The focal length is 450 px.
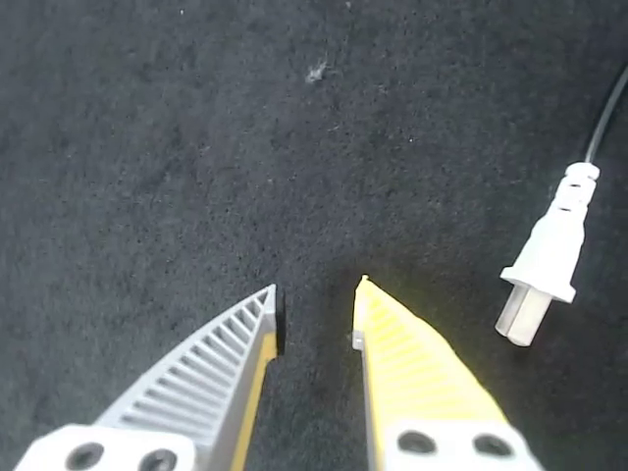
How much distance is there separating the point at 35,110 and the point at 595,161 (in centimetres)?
19.0

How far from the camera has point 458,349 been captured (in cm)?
14.2

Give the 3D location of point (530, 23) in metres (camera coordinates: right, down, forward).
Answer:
(0.072, -0.065, 0.141)

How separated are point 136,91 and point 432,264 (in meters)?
0.117

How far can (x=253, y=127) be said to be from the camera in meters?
0.151

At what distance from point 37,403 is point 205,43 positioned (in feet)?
0.460

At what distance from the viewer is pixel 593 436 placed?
0.447ft

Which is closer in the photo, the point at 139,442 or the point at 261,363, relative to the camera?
the point at 139,442

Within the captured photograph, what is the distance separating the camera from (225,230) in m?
0.152

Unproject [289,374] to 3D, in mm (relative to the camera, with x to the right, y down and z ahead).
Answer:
(-4, 48, 148)

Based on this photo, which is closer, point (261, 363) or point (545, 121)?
point (261, 363)

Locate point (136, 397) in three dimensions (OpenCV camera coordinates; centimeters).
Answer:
(-3.3, 3.3, 8.8)

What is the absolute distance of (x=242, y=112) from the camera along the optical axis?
0.499 ft

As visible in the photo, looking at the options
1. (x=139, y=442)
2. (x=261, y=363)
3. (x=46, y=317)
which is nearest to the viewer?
(x=139, y=442)

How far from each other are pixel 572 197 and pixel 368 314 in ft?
0.219

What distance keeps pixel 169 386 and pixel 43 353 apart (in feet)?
0.312

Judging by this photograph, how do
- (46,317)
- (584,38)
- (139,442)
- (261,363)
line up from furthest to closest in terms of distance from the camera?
1. (46,317)
2. (584,38)
3. (261,363)
4. (139,442)

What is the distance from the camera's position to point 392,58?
14.6cm

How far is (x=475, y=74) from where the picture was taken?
14.3 cm

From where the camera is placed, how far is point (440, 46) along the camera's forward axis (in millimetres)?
144

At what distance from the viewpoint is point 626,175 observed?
0.137m

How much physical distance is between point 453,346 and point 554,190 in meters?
0.058
